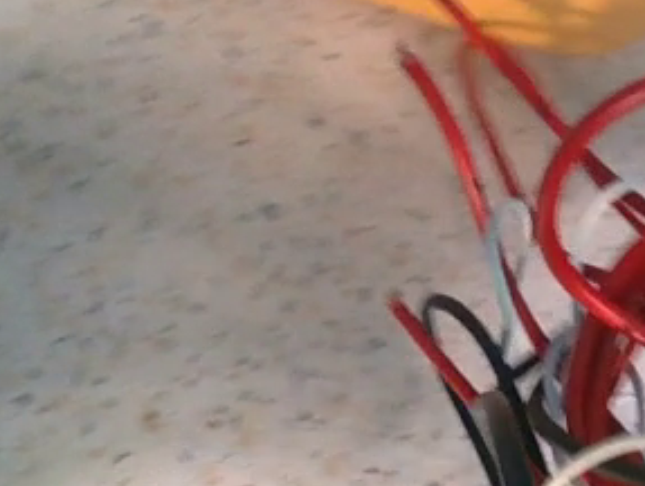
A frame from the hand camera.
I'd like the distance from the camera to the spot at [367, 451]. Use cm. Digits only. 19.7
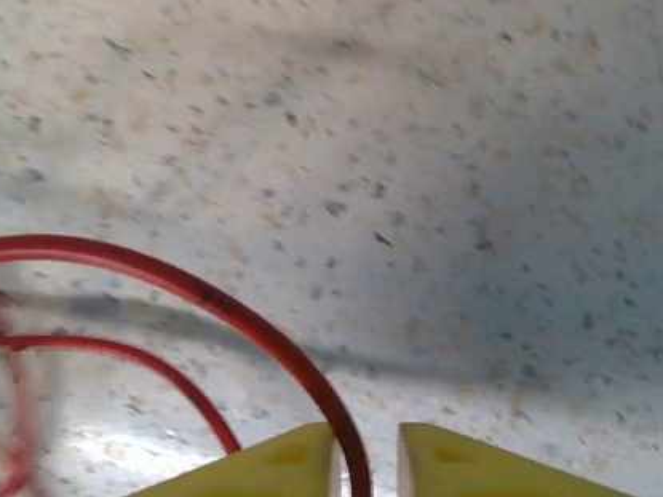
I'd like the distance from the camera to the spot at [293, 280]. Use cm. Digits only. 13.6
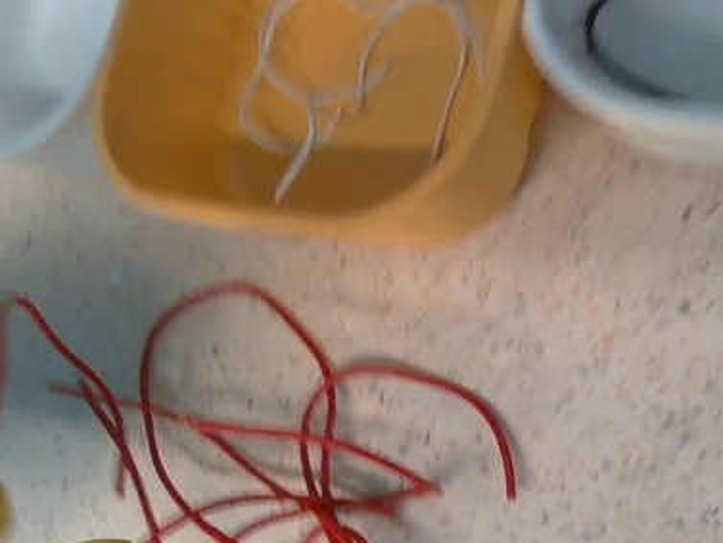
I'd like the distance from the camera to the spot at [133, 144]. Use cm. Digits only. 29.5
